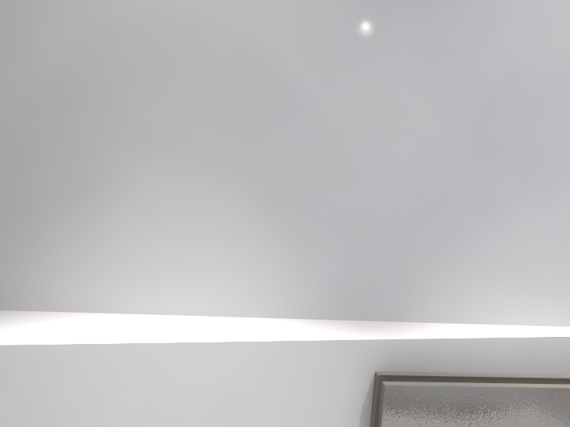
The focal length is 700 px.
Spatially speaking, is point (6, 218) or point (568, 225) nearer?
point (6, 218)

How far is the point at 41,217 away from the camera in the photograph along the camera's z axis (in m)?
1.58

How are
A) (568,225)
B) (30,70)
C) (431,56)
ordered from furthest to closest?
1. (568,225)
2. (431,56)
3. (30,70)

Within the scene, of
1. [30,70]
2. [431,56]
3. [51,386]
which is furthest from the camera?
[431,56]

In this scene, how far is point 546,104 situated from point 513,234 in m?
0.33

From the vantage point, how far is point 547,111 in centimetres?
170

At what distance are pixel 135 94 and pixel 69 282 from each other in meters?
0.46

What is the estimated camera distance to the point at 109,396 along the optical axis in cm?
145

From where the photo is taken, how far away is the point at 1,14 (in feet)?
4.92

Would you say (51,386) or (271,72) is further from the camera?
(271,72)

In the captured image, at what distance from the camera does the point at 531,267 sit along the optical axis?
69.4 inches

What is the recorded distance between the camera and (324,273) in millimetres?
1691

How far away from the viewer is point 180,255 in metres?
1.64

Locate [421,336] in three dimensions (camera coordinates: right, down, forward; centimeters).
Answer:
(32, 29, 163)

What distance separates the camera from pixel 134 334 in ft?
4.92

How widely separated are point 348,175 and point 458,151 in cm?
28

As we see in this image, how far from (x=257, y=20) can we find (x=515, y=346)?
987mm

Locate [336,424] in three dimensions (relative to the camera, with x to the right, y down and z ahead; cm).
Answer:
(12, 49, 160)

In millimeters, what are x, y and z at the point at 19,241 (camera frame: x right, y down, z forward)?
(-603, 64, 1580)

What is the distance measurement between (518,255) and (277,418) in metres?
0.73

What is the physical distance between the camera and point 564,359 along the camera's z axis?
1.73 meters

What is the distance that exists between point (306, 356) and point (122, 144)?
2.08 feet

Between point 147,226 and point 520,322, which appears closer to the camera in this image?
point 147,226
